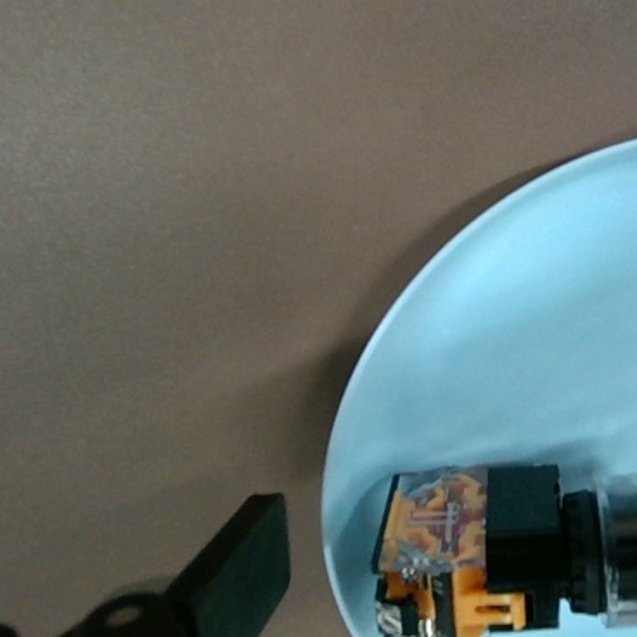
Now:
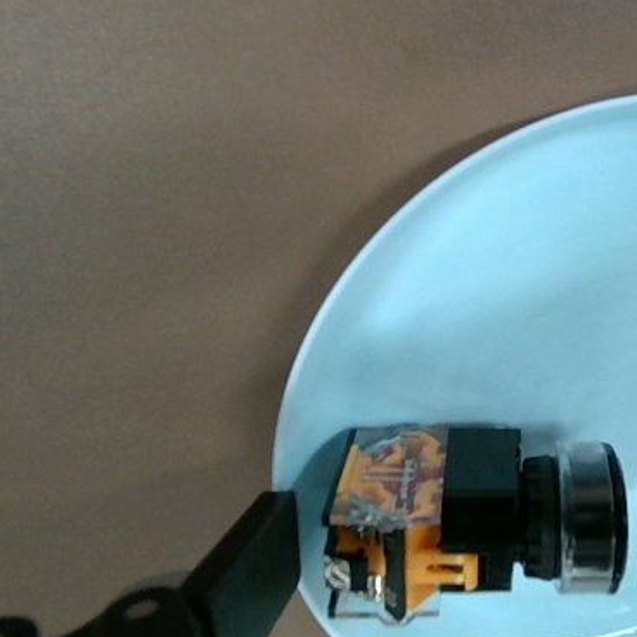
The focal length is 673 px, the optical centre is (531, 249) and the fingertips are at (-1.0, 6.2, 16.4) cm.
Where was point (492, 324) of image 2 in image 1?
[523, 364]
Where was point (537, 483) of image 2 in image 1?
[577, 519]
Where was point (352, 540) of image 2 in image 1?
[401, 586]
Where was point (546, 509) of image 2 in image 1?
[587, 545]
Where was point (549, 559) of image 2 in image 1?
[594, 594]
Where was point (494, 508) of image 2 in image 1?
[537, 546]
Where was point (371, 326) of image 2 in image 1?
[407, 375]
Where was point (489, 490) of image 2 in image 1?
[530, 529]
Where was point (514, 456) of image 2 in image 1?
[554, 492]
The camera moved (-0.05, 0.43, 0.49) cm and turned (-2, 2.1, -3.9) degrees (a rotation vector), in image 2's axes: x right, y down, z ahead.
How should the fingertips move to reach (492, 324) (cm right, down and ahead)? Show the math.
In image 1: (523, 364)
Lens distortion: small
With the camera's turn undone = (523, 364) rotated by (2, -2.1, 3.9) degrees = (491, 338)
Disparity in y = 338 - 324 = 14 px
Pixels from centre = 338 - 249 = 89 px
Depth = (focal length × move down - pixels from centre × move ahead) / disparity = (673 × 0.43 - 89 × 0.49) / 14 = (289.39 - 43.61) / 14 = 245.78 / 14 = 17.6 cm
Right of the camera = (x - centre x) × depth / focal length = (492 - 531) × 17.6 / 673 = -1.0 cm
Down from the camera = (y - centre y) × depth / focal length = (324 - 249) × 17.6 / 673 = 2.0 cm
From the fingertips = (right, down, depth) - fingertips = (-1.0, 2.0, 17.6) - (-1.0, 6.2, 16.4) = (0.0, -4.2, 1.2) cm
Is that point where the fingertips would close? no
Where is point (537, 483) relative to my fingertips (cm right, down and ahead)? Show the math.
In image 1: (577, 519)
Lens distortion: small, but the shift is too small to rely on once the turn is undone
Depth by eye ≈ 15.4 cm
Right of the camera = (x - centre x) × depth / focal length = (537 - 531) × 15.4 / 673 = 0.1 cm
Down from the camera = (y - centre y) × depth / focal length = (483 - 249) × 15.4 / 673 = 5.4 cm
From the fingertips = (right, down, depth) - fingertips = (0.1, 5.4, 15.4) - (-1.0, 6.2, 16.4) = (1.1, -0.8, -1.0) cm
Is that point where the fingertips would close? yes
